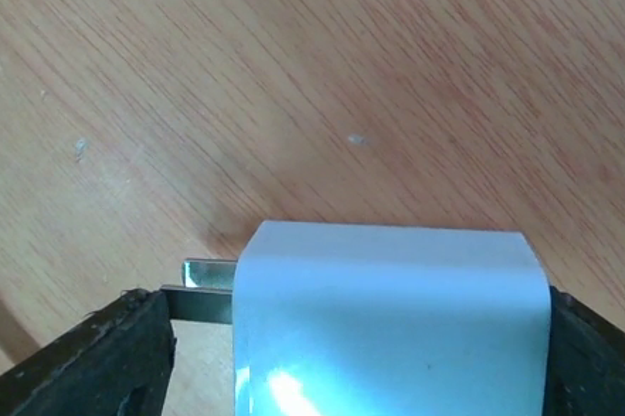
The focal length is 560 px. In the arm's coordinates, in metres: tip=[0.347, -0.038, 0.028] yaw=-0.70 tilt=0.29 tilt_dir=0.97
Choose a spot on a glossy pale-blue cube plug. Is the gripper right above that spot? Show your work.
Glossy pale-blue cube plug: at (391, 344)
Going straight down, the gripper lands at: (347, 323)
Offset right in the picture ≈ 0.007 m
Offset up in the picture ≈ 0.002 m
Picture right, in the arm's axes = (cos(yaw), sin(yaw)) = (cos(-0.70), sin(-0.70)) = (0.765, -0.644)
Picture up, in the arm's axes = (-sin(yaw), cos(yaw)) = (0.644, 0.765)
Move = offset right × picture right + offset up × picture up = 0.007 × (0.765, -0.644) + 0.002 × (0.644, 0.765) = (0.007, -0.003) m
New position = tip + move = (0.347, -0.038) + (0.007, -0.003) = (0.354, -0.041) m
Length of the move = √(0.007² + (-0.003)²) = 0.008 m
Lined up (within 0.02 m)? 0.008 < 0.02, so yes
